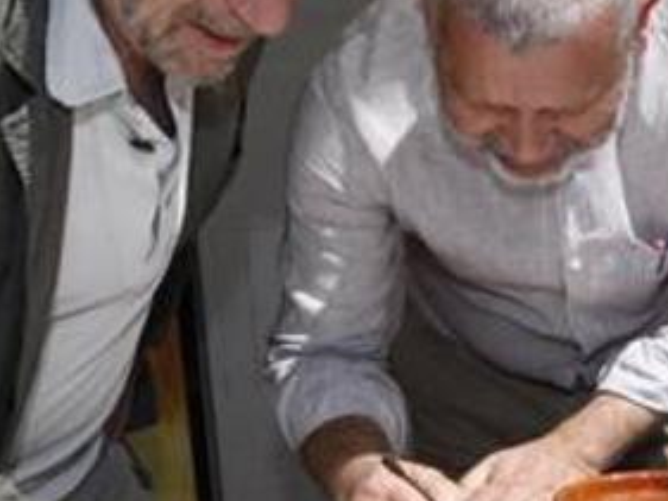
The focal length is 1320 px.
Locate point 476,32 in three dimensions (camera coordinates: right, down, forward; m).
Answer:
(0.13, -0.20, 1.19)

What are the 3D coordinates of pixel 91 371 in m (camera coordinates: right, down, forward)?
(-0.23, 0.12, 1.33)

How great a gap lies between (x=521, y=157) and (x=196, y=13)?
34 cm

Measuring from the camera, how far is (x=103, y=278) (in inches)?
49.3

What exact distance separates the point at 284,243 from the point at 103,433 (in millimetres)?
296

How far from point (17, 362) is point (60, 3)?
301 millimetres

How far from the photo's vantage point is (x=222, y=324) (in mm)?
2799

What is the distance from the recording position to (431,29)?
1296 mm

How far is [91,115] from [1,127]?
13cm

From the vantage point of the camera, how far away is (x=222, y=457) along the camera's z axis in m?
2.79

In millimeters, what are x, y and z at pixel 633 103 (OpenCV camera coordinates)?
(336, -167, 1459)

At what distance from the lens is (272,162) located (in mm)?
2833

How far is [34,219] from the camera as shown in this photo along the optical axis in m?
1.12

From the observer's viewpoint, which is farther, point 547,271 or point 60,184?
point 547,271

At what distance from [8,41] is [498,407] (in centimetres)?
79

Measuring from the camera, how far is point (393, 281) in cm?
156

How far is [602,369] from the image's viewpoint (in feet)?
5.18

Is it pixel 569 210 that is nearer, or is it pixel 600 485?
pixel 600 485

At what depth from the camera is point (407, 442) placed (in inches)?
60.1

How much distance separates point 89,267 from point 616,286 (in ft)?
2.01
